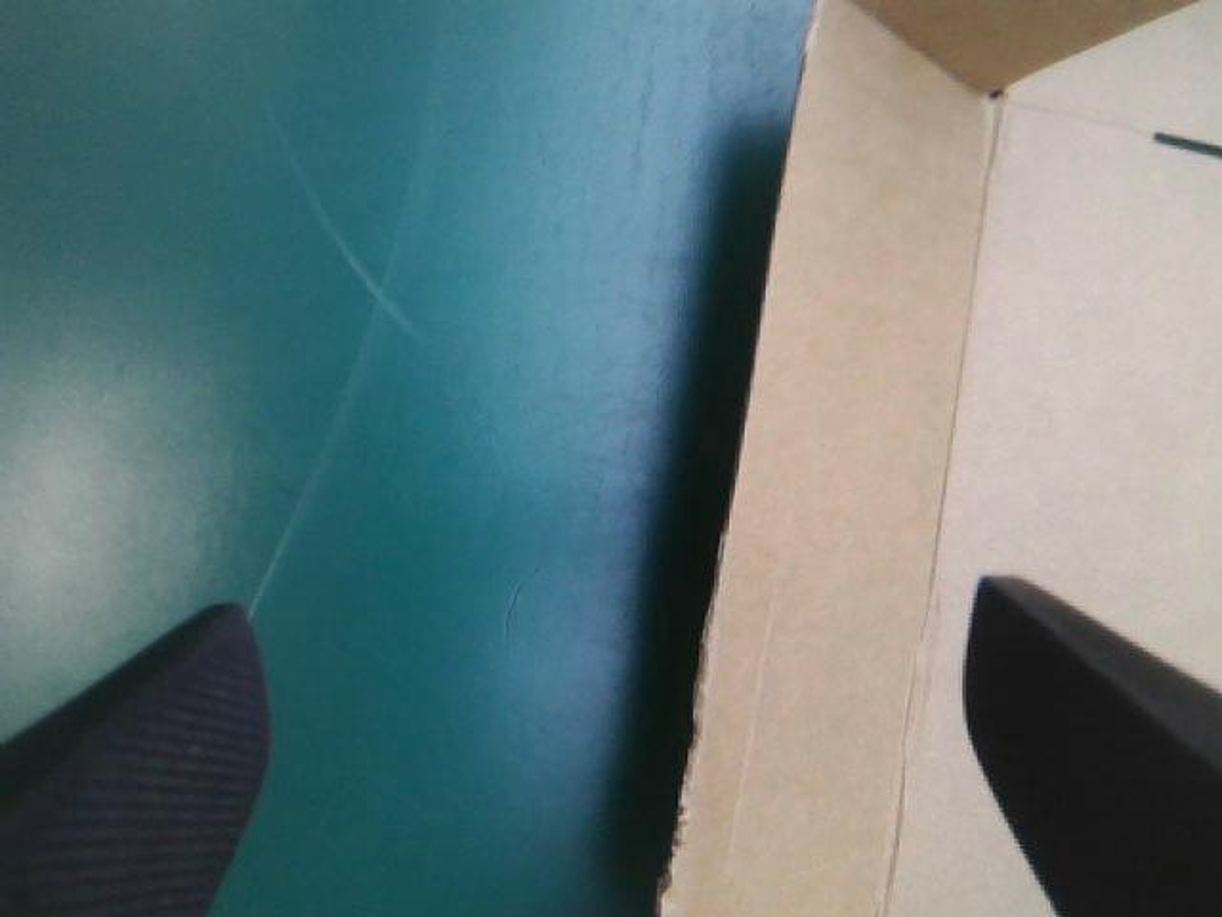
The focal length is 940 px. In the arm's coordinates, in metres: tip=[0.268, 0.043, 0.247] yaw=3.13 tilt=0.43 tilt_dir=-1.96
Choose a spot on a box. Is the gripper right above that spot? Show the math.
Box: pixel (986, 390)
Spot straight below the gripper: (513, 534)
Error right in the image ≈ 0.162 m
Error up in the image ≈ 0.042 m
Image right, in the arm's axes = (cos(yaw), sin(yaw)) = (cos(3.13), sin(3.13)) = (-1.000, 0.012)
Image up, in the arm's axes = (-sin(yaw), cos(yaw)) = (-0.012, -1.000)
Move = error right × image right + error up × image up = 0.162 × (-1.000, 0.012) + 0.042 × (-0.012, -1.000) = (-0.163, -0.040) m
Goal = tip + move = (0.268, 0.043) + (-0.163, -0.040) = (0.105, 0.003) m
Distance to move = √((-0.163)² + (-0.040)²) = 0.168 m
Lined up (within 0.02 m)? 0.168 ≥ 0.02, so no
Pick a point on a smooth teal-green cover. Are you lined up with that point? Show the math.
Smooth teal-green cover: pixel (379, 285)
Spot straight below the gripper: (513, 534)
Error right in the image ≈ -0.040 m
Error up in the image ≈ 0.079 m
Image right, in the arm's axes = (cos(yaw), sin(yaw)) = (cos(3.13), sin(3.13)) = (-1.000, 0.012)
Image up, in the arm's axes = (-sin(yaw), cos(yaw)) = (-0.012, -1.000)
Move = error right × image right + error up × image up = -0.040 × (-1.000, 0.012) + 0.079 × (-0.012, -1.000) = (0.039, -0.079) m
Goal = tip + move = (0.268, 0.043) + (0.039, -0.079) = (0.307, -0.036) m
Distance to move = √(0.039² + (-0.079)²) = 0.088 m
Lined up (within 0.02 m)? 0.088 ≥ 0.02, so no
